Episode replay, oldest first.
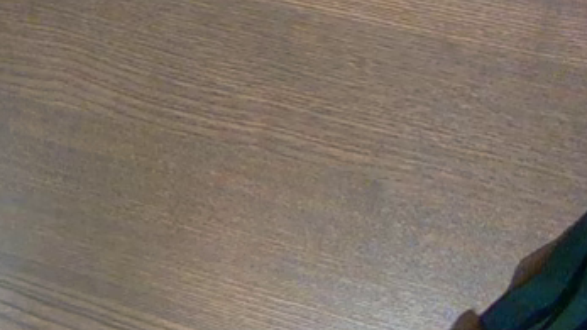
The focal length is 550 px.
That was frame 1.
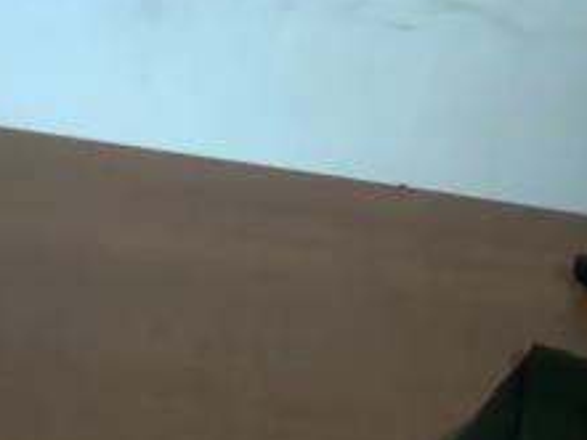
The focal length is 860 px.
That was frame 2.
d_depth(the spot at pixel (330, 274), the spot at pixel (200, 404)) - 0.124 metres
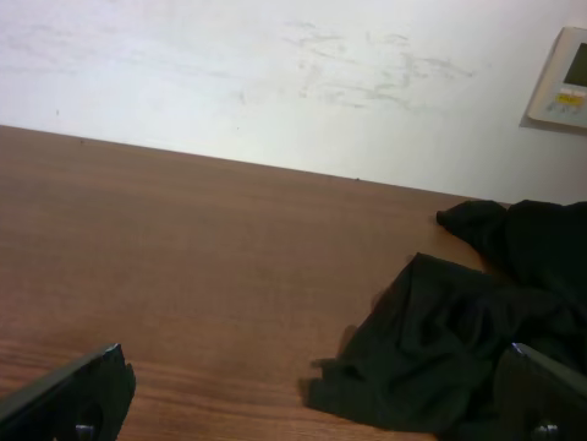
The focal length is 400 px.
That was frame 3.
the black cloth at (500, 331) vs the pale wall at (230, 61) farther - the pale wall
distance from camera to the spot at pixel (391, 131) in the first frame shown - 0.397 metres
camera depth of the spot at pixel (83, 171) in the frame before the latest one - 0.577 metres
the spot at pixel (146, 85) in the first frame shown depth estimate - 0.389 metres
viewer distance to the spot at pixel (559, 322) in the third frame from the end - 0.383 metres
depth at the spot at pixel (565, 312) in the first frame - 0.382 metres
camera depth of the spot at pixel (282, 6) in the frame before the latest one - 0.581 metres
